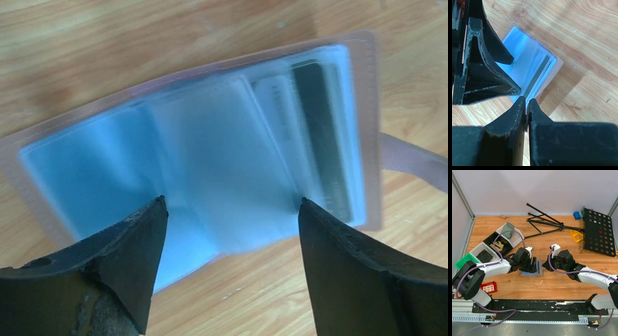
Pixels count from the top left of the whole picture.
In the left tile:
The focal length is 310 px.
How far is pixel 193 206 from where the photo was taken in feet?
0.51

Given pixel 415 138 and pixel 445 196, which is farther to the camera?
pixel 445 196

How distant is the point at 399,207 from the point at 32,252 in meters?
0.23

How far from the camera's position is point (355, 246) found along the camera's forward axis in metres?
0.09

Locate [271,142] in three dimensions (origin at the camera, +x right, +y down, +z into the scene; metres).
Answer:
(0.021, -0.011, 0.134)

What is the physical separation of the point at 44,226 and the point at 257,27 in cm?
13.6

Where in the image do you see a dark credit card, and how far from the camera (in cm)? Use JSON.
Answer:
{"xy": [319, 130], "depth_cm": 13.0}

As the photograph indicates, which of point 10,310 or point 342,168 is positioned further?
point 342,168

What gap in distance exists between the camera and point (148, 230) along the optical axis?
0.12m

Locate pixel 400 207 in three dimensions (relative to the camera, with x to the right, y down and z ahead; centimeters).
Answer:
(12.8, 2.8, 21.7)

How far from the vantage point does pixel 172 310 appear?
0.18 meters

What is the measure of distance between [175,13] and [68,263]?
10.9 centimetres

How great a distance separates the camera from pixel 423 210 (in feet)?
0.74

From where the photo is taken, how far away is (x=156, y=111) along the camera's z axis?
13.5 cm

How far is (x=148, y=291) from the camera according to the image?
4.70 inches

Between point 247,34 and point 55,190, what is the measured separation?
0.11 metres

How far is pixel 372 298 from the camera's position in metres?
0.07

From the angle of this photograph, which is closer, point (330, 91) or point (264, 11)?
point (330, 91)
